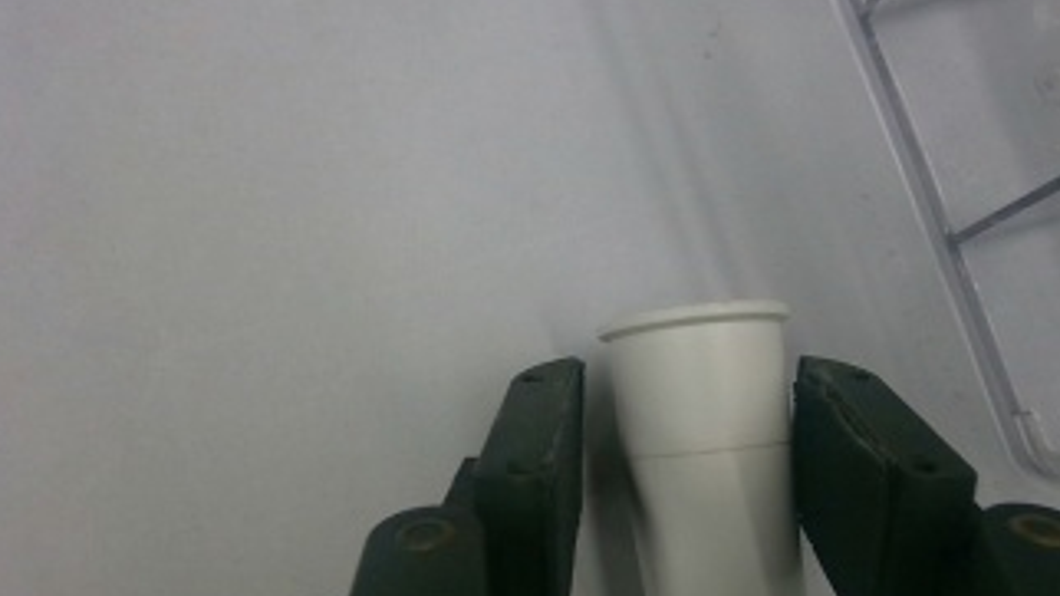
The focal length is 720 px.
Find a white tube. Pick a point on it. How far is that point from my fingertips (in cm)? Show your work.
Where the fingertips would meet: pixel (680, 416), depth ≈ 11.2 cm
White tube: pixel (696, 353), depth ≈ 7.6 cm
Forward = object depth − fingertip depth = 7.6 − 11.2 = -3.6 cm
Right of the fingertips ≈ -0.1 cm
Down from the fingertips ≈ -0.9 cm
Distance = √(forward² + right² + down²) = √((-3.6)² + (-0.1)² + (-0.9)²) = 3.7 cm
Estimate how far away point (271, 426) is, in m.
0.109
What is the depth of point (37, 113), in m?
0.112
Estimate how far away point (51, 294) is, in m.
0.110
